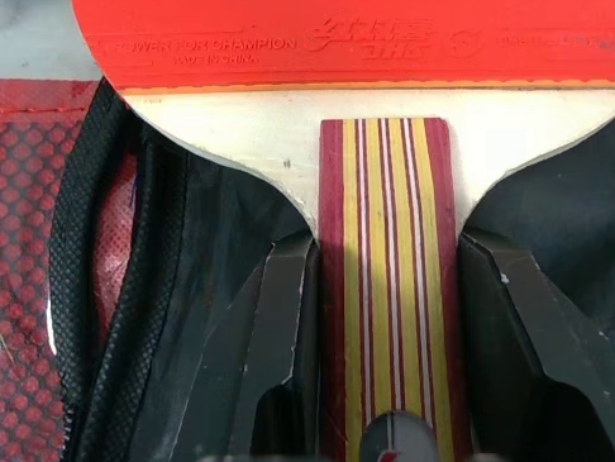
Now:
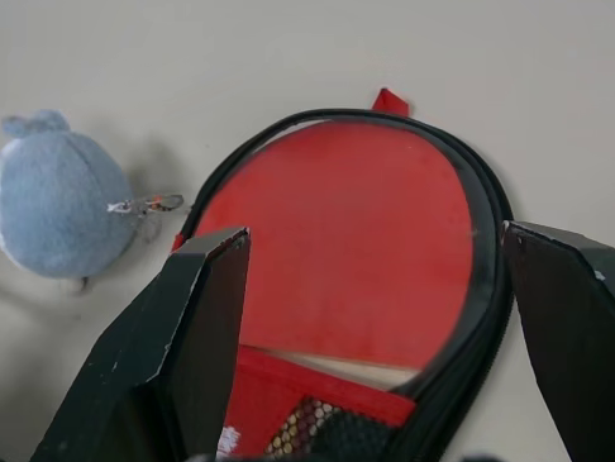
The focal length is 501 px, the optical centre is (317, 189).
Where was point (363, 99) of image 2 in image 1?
out of view
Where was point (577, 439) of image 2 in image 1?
on the gripper
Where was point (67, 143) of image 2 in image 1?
out of view
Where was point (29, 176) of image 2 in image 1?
out of view
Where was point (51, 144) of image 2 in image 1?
out of view
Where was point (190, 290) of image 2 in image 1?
on the gripper
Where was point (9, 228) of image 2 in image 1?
out of view
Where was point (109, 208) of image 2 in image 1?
out of view
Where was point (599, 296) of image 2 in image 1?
on the gripper
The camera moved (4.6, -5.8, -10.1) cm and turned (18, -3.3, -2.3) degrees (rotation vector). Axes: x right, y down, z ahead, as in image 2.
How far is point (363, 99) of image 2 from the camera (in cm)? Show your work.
In image 1: out of view, so can't triangulate
Depth ≈ 31.6 cm
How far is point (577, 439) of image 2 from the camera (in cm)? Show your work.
In image 1: it moves with the camera, so can't triangulate
Depth ≈ 7.4 cm
